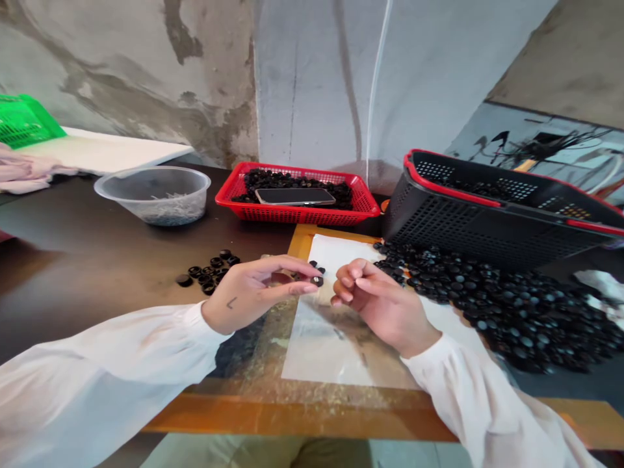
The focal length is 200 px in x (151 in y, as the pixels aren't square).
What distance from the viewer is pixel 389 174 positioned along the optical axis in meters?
0.56

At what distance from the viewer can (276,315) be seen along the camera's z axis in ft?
0.90

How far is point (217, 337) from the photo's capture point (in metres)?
0.20

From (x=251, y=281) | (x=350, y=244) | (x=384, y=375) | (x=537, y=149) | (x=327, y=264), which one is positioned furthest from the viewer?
(x=537, y=149)

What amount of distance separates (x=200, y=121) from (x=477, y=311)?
0.87 metres

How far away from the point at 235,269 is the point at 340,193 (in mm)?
387

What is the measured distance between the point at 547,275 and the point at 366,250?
388 mm

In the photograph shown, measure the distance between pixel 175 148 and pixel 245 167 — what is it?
1.084 feet

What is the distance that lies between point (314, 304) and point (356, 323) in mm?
65

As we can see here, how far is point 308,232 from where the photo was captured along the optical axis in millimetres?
421

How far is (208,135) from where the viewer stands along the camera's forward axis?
0.65m

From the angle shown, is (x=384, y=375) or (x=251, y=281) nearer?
(x=251, y=281)

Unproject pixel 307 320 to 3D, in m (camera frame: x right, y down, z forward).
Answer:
(-0.005, 0.151, 0.272)

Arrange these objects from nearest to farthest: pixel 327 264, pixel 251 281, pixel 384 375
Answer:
pixel 251 281 → pixel 384 375 → pixel 327 264

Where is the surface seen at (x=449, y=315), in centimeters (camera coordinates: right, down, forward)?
(20.8, 16.3, 29.4)

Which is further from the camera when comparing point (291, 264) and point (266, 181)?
point (266, 181)

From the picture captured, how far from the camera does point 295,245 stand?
0.39m

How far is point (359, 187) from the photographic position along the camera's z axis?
1.637 ft

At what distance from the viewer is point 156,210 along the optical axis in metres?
0.35

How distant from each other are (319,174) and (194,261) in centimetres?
39.2

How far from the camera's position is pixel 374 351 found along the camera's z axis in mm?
247

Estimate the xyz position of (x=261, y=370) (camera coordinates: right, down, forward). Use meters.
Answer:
(-0.053, 0.192, 0.223)

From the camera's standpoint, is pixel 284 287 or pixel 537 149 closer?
pixel 284 287
